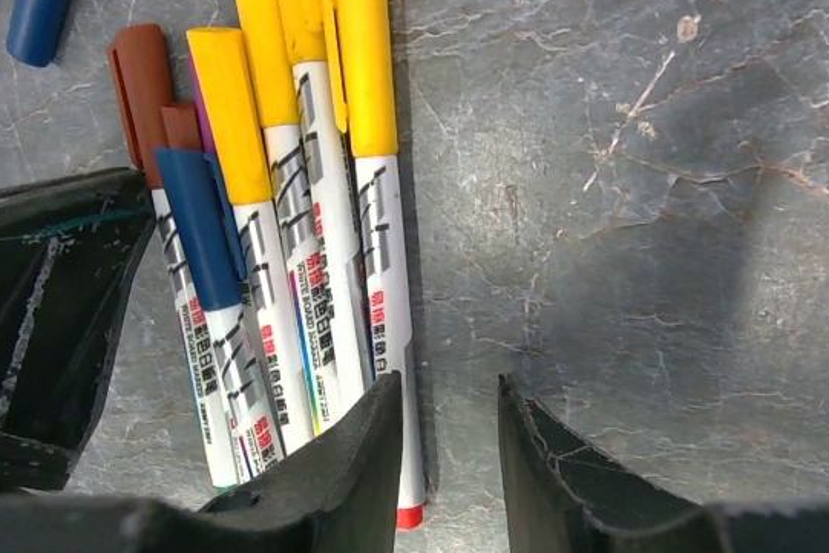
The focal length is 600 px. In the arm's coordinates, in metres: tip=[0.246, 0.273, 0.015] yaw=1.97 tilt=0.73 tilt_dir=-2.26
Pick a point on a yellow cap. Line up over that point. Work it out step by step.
Yellow cap: pixel (218, 55)
Spot straight below the gripper: (462, 383)
Gap right in the picture ~ -0.055 m
Gap up in the picture ~ 0.080 m
Picture right, in the arm's axes = (cos(yaw), sin(yaw)) = (cos(1.97), sin(1.97)) = (-0.389, 0.921)
Picture up, in the arm's axes = (-sin(yaw), cos(yaw)) = (-0.921, -0.389)
Move = gap right * picture right + gap up * picture up = -0.055 * (-0.389, 0.921) + 0.080 * (-0.921, -0.389) = (-0.052, -0.082) m
Goal = tip + move = (0.246, 0.273) + (-0.052, -0.082) = (0.194, 0.191) m
Length of the move = sqrt((-0.052)**2 + (-0.082)**2) = 0.097 m
Lined up to begin with (within 0.02 m)? 0.097 >= 0.02, so no
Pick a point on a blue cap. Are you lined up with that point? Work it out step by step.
Blue cap: pixel (31, 6)
Spot straight below the gripper: (462, 383)
Gap right in the picture ~ -0.123 m
Gap up in the picture ~ 0.097 m
Picture right, in the arm's axes = (cos(yaw), sin(yaw)) = (cos(1.97), sin(1.97)) = (-0.389, 0.921)
Picture up, in the arm's axes = (-sin(yaw), cos(yaw)) = (-0.921, -0.389)
Move = gap right * picture right + gap up * picture up = -0.123 * (-0.389, 0.921) + 0.097 * (-0.921, -0.389) = (-0.041, -0.151) m
Goal = tip + move = (0.246, 0.273) + (-0.041, -0.151) = (0.205, 0.122) m
Length of the move = sqrt((-0.041)**2 + (-0.151)**2) = 0.156 m
Lined up (within 0.02 m)? 0.156 >= 0.02, so no
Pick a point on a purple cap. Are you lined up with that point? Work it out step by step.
Purple cap: pixel (201, 106)
Spot straight below the gripper: (462, 383)
Gap right in the picture ~ -0.065 m
Gap up in the picture ~ 0.070 m
Picture right, in the arm's axes = (cos(yaw), sin(yaw)) = (cos(1.97), sin(1.97)) = (-0.389, 0.921)
Picture up, in the arm's axes = (-sin(yaw), cos(yaw)) = (-0.921, -0.389)
Move = gap right * picture right + gap up * picture up = -0.065 * (-0.389, 0.921) + 0.070 * (-0.921, -0.389) = (-0.039, -0.087) m
Goal = tip + move = (0.246, 0.273) + (-0.039, -0.087) = (0.207, 0.186) m
Length of the move = sqrt((-0.039)**2 + (-0.087)**2) = 0.095 m
Lined up (within 0.02 m)? 0.095 >= 0.02, so no
